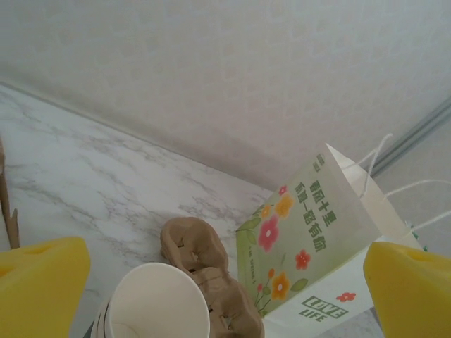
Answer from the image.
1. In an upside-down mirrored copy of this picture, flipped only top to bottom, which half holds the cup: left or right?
left
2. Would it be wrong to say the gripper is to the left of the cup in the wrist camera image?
yes
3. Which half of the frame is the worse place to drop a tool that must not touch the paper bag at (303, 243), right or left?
right
